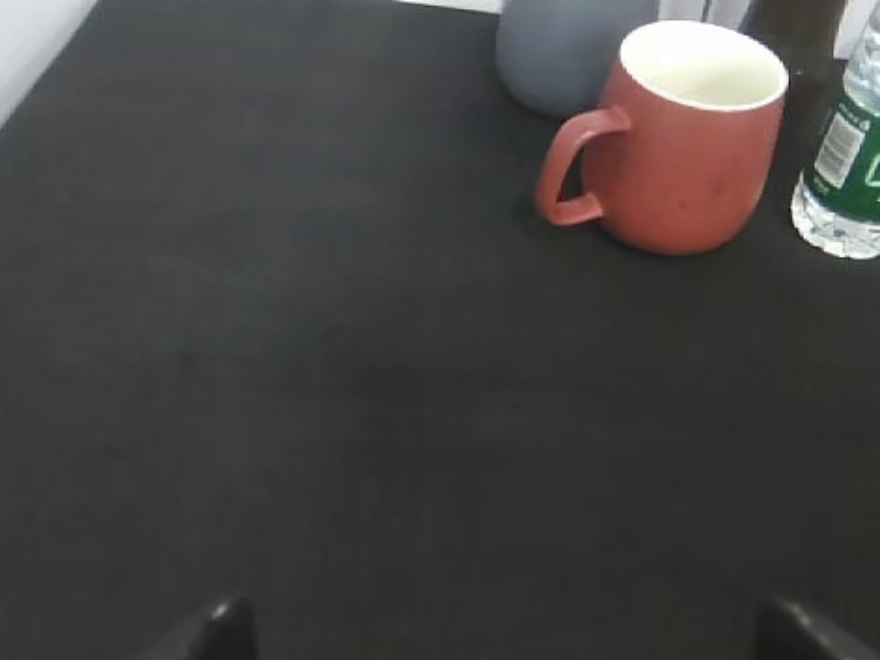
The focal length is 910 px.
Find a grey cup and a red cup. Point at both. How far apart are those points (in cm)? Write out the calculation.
Grey cup: at (558, 45), depth ≈ 49.8 cm
Red cup: at (681, 131), depth ≈ 40.8 cm
Gap across the image ≈ 8.8 cm
Depth gap = 49.8 − 40.8 = 9.0 cm
Total distance = √(gap across the image² + depth gap²) = √(8.8² + 9.0²) = 12.6 cm
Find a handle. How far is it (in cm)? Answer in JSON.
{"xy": [599, 122], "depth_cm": 41.4}
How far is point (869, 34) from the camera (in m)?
0.413
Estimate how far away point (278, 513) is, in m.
0.330
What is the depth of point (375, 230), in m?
0.445
